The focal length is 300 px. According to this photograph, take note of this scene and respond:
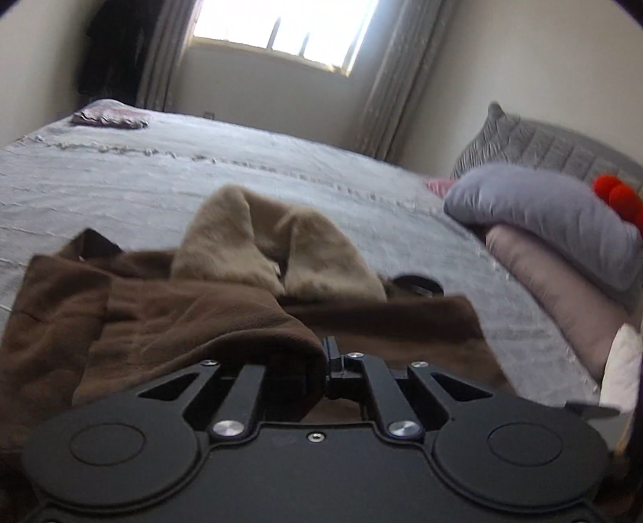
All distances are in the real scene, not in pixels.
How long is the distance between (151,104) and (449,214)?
6.746ft

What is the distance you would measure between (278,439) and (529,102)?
75.98 inches

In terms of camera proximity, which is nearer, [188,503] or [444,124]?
[188,503]

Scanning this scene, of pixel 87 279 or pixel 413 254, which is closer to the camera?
pixel 87 279

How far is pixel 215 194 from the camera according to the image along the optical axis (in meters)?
0.359

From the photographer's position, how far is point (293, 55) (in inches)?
72.89

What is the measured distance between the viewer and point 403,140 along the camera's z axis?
2.293 m

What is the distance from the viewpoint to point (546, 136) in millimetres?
1036

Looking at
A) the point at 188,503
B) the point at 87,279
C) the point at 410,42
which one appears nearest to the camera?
the point at 188,503

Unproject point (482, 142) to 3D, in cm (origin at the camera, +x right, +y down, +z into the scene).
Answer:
(97.4, -76.1, 142.2)

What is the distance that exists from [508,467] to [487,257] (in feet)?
2.822

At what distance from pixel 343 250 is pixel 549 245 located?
0.632 m

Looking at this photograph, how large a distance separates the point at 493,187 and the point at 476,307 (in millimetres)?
533

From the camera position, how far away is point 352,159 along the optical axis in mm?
1287

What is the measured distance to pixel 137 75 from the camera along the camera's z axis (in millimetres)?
1457

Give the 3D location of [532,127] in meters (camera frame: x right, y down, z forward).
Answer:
(1.141, -0.764, 1.110)

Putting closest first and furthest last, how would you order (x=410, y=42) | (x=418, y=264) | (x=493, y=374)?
(x=493, y=374) → (x=418, y=264) → (x=410, y=42)

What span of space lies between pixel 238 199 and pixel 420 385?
342mm

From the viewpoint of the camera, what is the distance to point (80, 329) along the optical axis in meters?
0.172

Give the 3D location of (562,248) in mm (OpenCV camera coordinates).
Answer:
(622, -61, 554)

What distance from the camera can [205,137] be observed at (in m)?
0.882

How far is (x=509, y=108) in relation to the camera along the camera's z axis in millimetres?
1303

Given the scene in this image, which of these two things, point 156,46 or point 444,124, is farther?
point 444,124
